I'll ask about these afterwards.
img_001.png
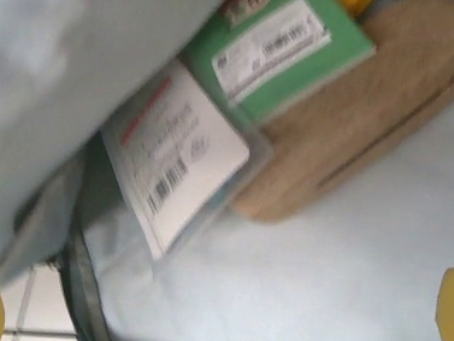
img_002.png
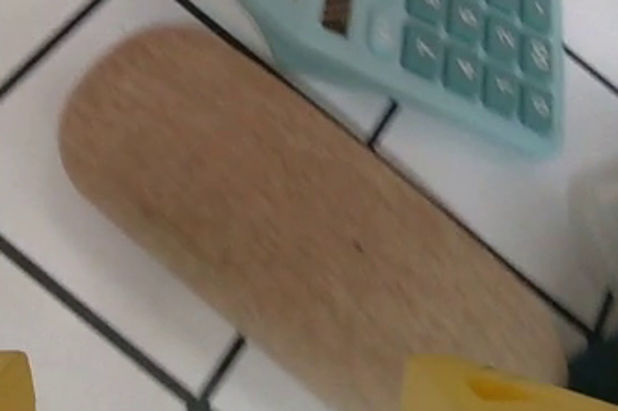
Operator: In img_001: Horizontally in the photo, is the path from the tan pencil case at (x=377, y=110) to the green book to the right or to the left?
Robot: Left
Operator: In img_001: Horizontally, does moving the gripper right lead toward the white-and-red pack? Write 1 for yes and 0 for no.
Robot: 0
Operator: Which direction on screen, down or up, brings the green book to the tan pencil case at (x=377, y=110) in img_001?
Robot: Down
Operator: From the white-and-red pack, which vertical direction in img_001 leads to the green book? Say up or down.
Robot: Up
